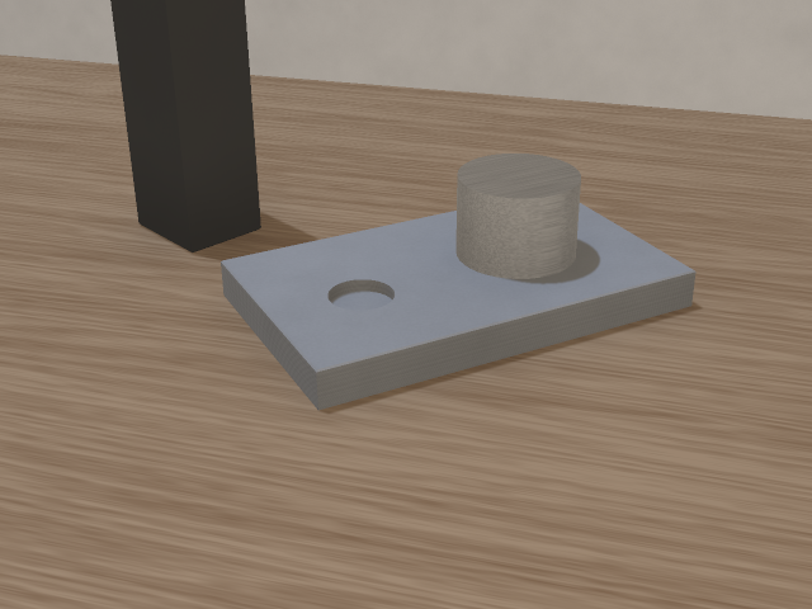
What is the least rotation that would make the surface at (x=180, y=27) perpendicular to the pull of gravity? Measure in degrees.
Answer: 90
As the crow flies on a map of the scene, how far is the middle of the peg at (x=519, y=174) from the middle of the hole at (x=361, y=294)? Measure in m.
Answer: 0.06
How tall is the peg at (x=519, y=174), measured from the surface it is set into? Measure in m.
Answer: 0.03
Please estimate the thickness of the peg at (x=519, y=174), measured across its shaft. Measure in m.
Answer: 0.04
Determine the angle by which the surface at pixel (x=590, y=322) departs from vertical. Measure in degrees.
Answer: 0
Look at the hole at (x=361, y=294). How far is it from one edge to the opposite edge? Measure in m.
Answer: 0.02
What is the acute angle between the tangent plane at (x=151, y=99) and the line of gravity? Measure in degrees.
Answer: 0
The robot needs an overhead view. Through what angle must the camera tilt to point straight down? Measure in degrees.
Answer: 62
